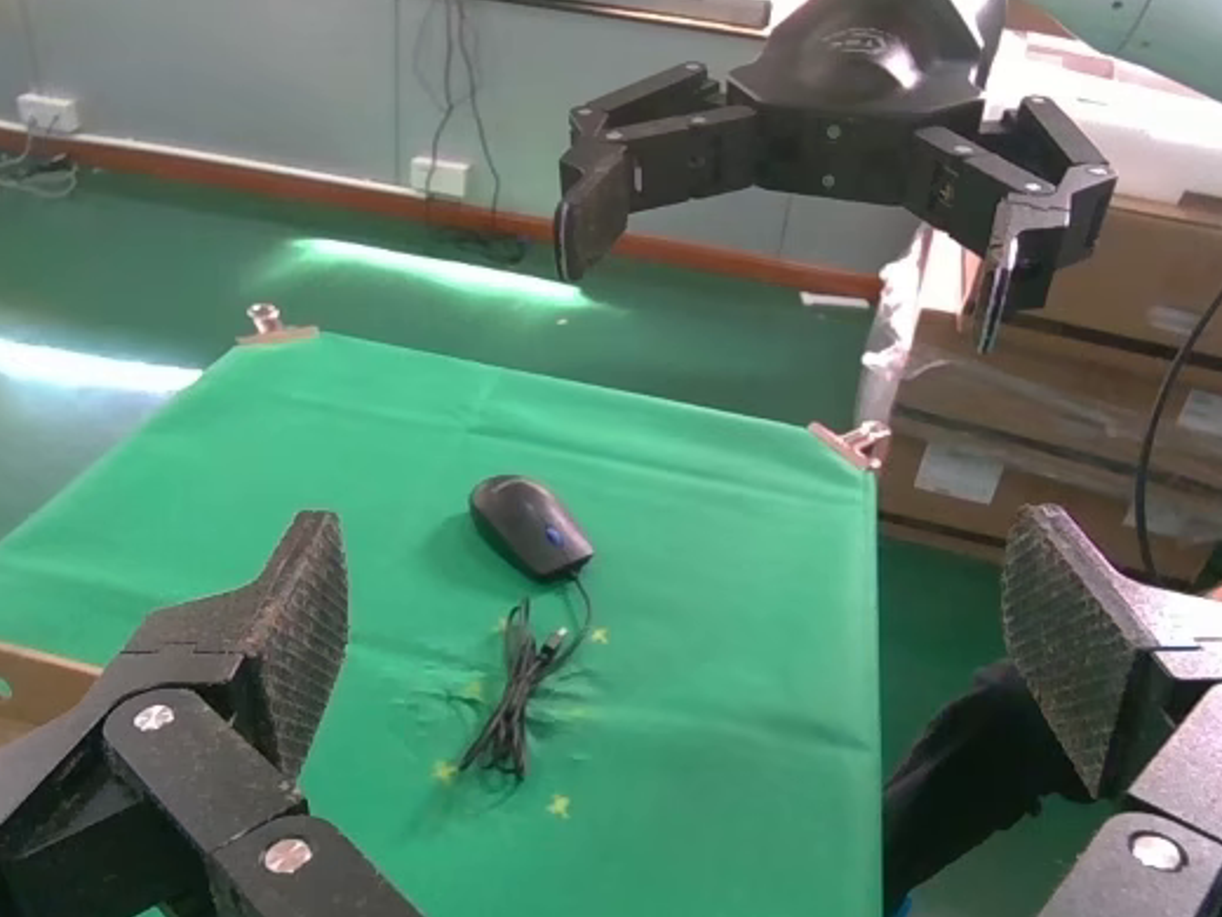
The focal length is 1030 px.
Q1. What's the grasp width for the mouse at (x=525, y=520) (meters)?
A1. 0.057 meters

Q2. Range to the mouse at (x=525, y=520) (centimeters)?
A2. 73.2 centimeters

